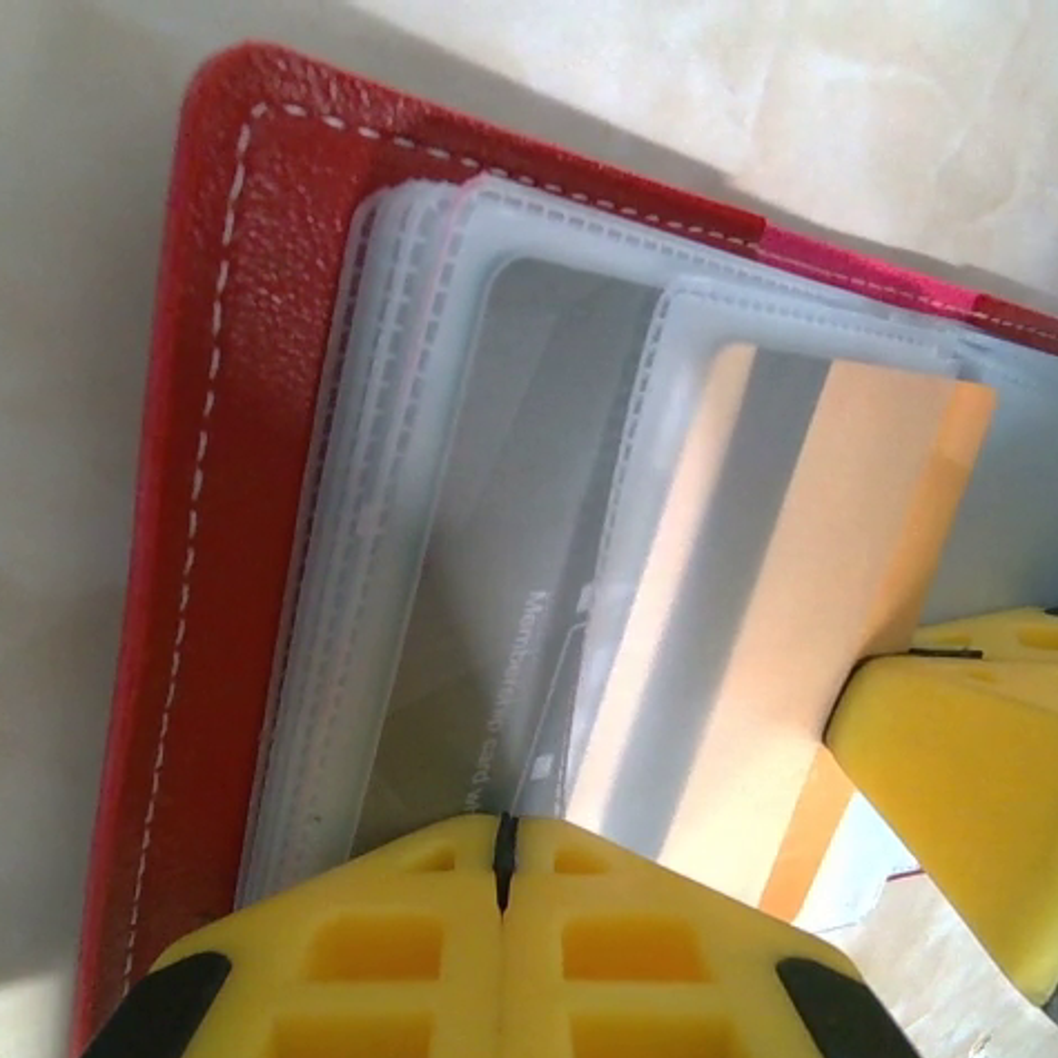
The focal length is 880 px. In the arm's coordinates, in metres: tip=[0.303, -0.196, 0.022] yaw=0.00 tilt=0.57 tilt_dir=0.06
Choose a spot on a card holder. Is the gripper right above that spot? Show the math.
Card holder: pixel (223, 446)
Spot straight below the gripper: (449, 798)
Gap right in the image ≈ -0.023 m
Gap up in the image ≈ 0.049 m
Image right, in the arm's axes = (cos(yaw), sin(yaw)) = (cos(0.00), sin(0.00)) = (1.000, 0.000)
Image up, in the arm's axes = (-sin(yaw), cos(yaw)) = (0.000, 1.000)
Move = gap right · image right + gap up · image up = -0.023 · (1.000, 0.000) + 0.049 · (0.000, 1.000) = (-0.023, 0.049) m
Goal = tip + move = (0.303, -0.196) + (-0.023, 0.049) = (0.280, -0.147) m
Length of the move = √((-0.023)² + 0.049²) = 0.054 m
Lined up (within 0.02 m)? 0.054 ≥ 0.02, so no
